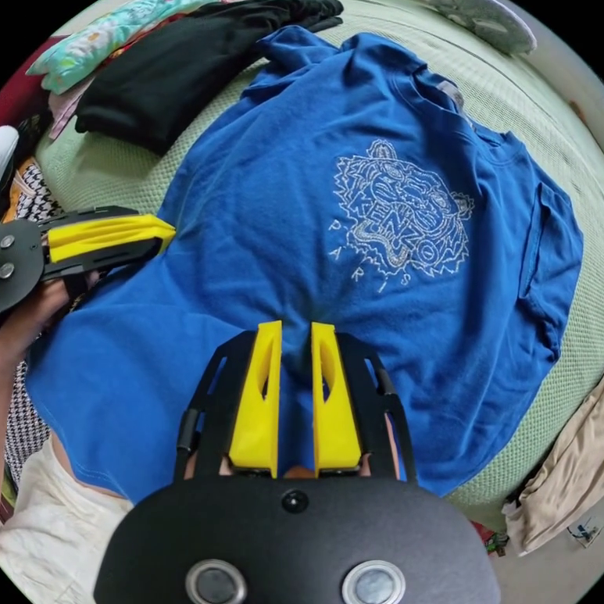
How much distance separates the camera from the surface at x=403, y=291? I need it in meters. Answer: 0.155 m.
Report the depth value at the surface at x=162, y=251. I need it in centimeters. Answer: 18.4 cm.
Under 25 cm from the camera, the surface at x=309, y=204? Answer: Yes.
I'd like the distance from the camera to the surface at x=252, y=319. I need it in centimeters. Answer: 16.5 cm.
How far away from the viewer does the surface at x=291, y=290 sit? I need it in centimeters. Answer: 16.3 cm.
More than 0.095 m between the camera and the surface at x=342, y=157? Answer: Yes.
